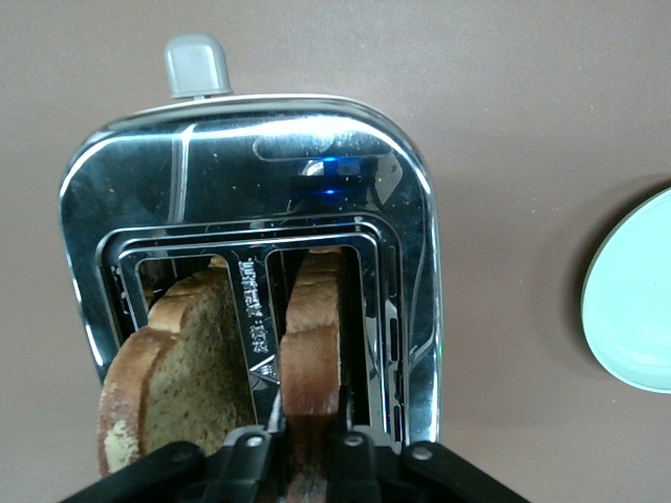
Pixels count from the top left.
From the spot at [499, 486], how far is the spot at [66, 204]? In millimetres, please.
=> Just about 168 mm.
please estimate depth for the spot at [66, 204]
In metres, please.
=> 0.151 m.
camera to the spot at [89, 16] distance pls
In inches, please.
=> 11.5 in or so.
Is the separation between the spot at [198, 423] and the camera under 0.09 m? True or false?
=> False.
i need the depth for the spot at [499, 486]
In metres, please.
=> 0.096 m from the camera.
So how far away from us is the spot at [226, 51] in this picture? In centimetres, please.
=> I'd estimate 29.9 cm.
